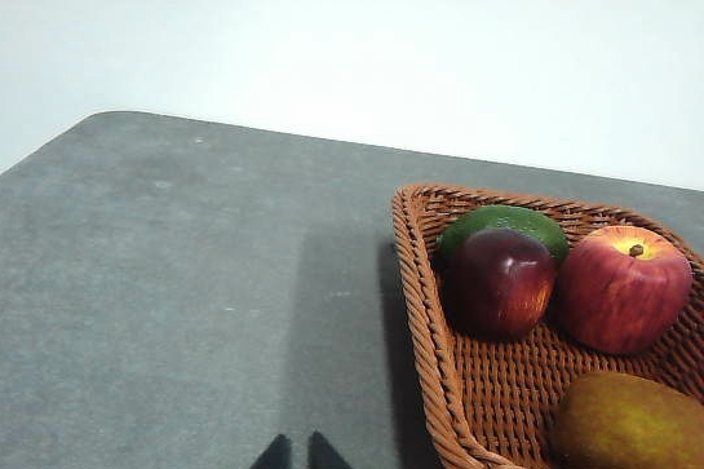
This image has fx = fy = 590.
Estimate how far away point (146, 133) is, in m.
0.65
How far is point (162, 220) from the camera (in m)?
0.47
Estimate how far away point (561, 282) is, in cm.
36.3
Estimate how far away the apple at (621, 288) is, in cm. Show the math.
Real size ≈ 8.0 cm
Edges: (585, 343), (658, 233)
Size in the image = √((658 − 585)² + (343 − 233)²) = 132 px
Distance = focal length × real size ÷ size in the image = 590 × 8.0 ÷ 132 = 35.8 cm
